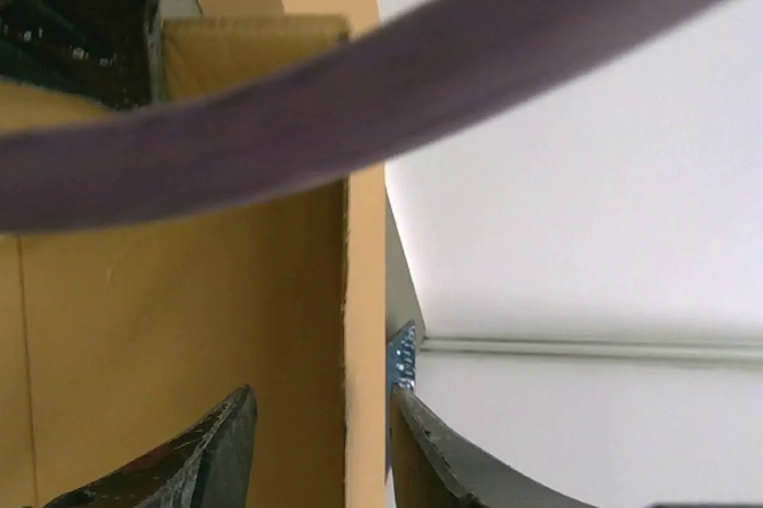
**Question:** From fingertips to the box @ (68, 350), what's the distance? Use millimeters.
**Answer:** 159

